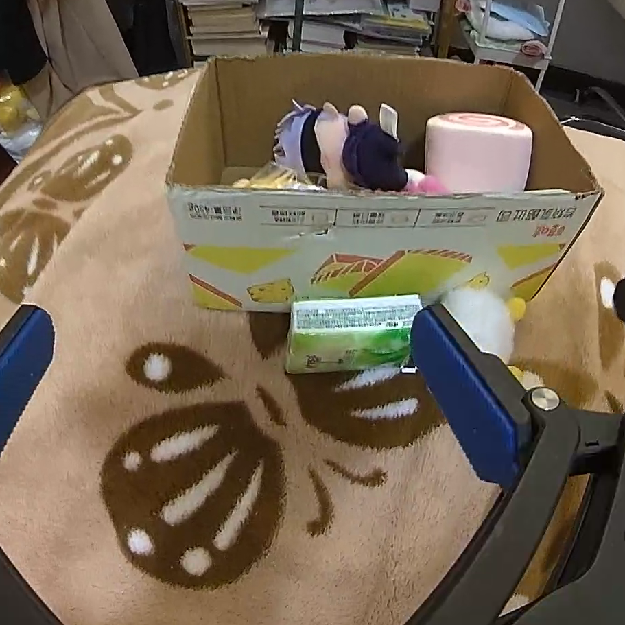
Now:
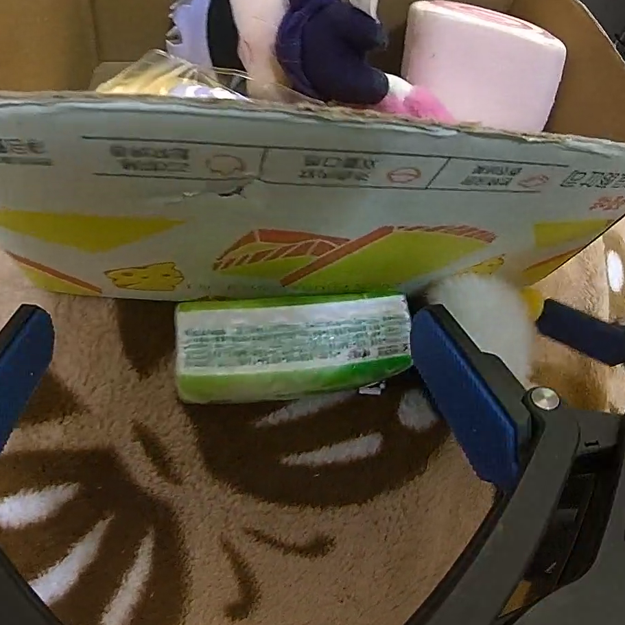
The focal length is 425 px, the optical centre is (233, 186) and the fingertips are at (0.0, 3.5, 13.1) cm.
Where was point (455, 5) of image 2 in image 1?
[457, 117]
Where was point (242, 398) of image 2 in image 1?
[325, 371]
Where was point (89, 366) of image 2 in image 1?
[231, 350]
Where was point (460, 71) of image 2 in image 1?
[458, 160]
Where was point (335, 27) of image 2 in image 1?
[375, 145]
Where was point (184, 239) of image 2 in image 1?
[296, 262]
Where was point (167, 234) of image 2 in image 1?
[287, 259]
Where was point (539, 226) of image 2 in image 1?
[501, 249]
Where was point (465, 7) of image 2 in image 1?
[463, 117]
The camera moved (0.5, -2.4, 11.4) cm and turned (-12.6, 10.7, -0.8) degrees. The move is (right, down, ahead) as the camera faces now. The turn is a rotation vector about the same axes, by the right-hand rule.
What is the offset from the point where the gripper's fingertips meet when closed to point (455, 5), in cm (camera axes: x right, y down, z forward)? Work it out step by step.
Same point in image 1: (457, 117)
Lens distortion: large, but it has little effect on this depth
Corrected for the turn = (457, 117) rotated by (12.6, -10.7, 0.8) degrees = (375, 28)
Shift in x = 375 − 455 = -80 px
Pixels from centre = 375 − 233 = 142 px
Depth = (focal length × move right − pixels from centre × move ahead) ÷ shift = (425 × 0.5 − 142 × 11.4) ÷ (-80) = (212.5 − 1618.8) ÷ (-80) = -1406.3 ÷ (-80) = 17.6 cm
Right of the camera ≈ 11.1 cm
Down from the camera ≈ -9.0 cm
From the fingertips = (right, down, depth) − fingertips = (11.1, -9.0, 17.6) − (0.0, 3.5, 13.1) = (11.1, -12.5, 4.5) cm
Between the fingers? no
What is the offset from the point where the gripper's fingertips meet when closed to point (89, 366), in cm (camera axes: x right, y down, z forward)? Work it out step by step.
Same point in image 1: (231, 350)
Lens distortion: large, but it has little effect on this depth
Corrected for the turn = (231, 350) rotated by (12.6, -10.7, 0.8) degrees = (151, 251)
Shift in y = 251 − 366 = -115 px
Pixels from centre = 251 − 186 = 65 px
Depth = (focal length × move down − pixels from centre × move ahead) ÷ shift = (425 × (-2.4) − 65 × 11.4) ÷ (-115) = (-1020 − 741) ÷ (-115) = -1761 ÷ (-115) = 15.3 cm
Right of the camera ≈ -5.8 cm
Down from the camera ≈ 7.2 cm
From the fingertips = (right, down, depth) − fingertips = (-5.8, 7.2, 15.3) − (0.0, 3.5, 13.1) = (-5.8, 3.7, 2.2) cm
Between the fingers? no
